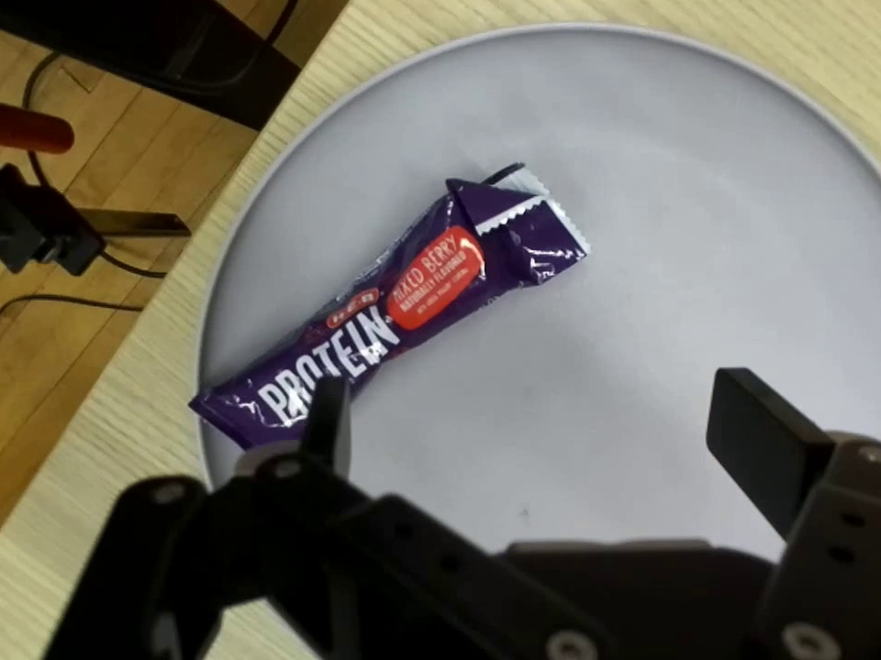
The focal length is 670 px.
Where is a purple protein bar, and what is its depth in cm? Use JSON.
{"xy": [407, 302], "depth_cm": 22.5}
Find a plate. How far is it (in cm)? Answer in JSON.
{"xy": [684, 275], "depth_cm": 23.9}
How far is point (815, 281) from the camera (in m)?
0.233
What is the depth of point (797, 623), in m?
0.074
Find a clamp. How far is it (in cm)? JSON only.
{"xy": [32, 225], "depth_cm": 28.7}
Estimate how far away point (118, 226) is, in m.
0.349
